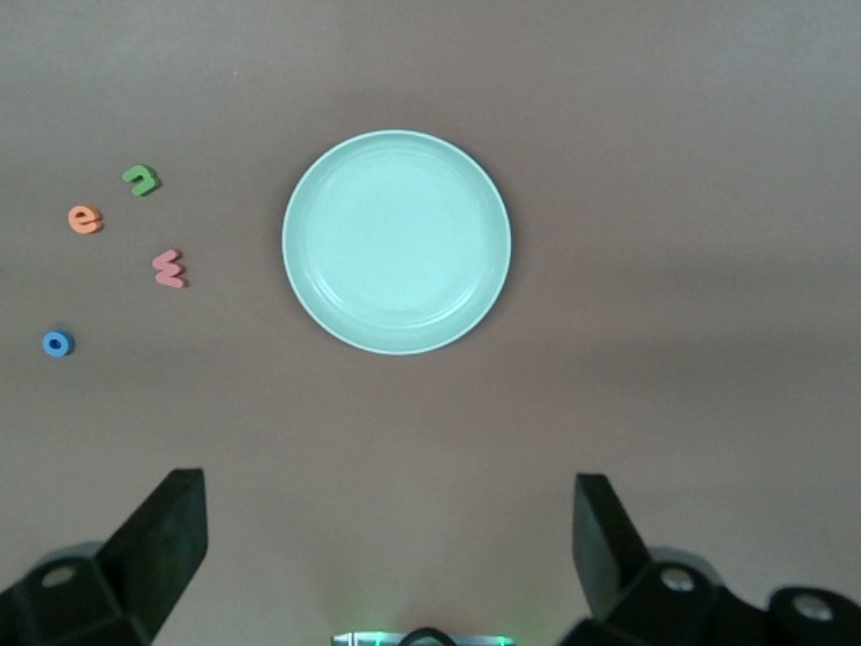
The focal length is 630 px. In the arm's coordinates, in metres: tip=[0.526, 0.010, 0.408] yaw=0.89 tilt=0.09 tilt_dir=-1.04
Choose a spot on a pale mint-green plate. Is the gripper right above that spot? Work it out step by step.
Pale mint-green plate: pixel (394, 232)
Spot straight below the gripper: (434, 235)
Error right in the image ≈ -0.036 m
Error up in the image ≈ 0.003 m
Image right, in the arm's axes = (cos(yaw), sin(yaw)) = (cos(0.89), sin(0.89)) = (0.629, 0.777)
Image up, in the arm's axes = (-sin(yaw), cos(yaw)) = (-0.777, 0.629)
Move = error right × image right + error up × image up = -0.036 × (0.629, 0.777) + 0.003 × (-0.777, 0.629) = (-0.025, -0.026) m
Target = tip + move = (0.526, 0.010) + (-0.025, -0.026) = (0.501, -0.016) m
Distance to move = √((-0.025)² + (-0.026)²) = 0.036 m
Lined up (within 0.02 m)? 0.036 ≥ 0.02, so no
